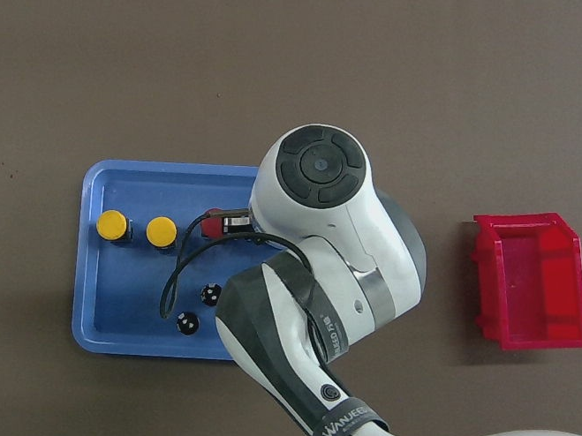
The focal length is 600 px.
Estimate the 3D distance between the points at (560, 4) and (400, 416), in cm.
64.1
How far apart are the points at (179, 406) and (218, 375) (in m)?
0.07
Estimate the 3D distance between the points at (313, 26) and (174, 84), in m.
0.22
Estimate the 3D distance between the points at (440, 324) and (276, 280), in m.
0.46
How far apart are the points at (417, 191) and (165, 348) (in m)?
0.42
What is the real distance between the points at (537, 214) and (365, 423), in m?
0.56
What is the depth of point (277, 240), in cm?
58.4
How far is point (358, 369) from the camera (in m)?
0.84
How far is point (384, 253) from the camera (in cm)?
47.5
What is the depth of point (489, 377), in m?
0.84
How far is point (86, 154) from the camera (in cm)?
87.6
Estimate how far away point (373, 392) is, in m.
0.83
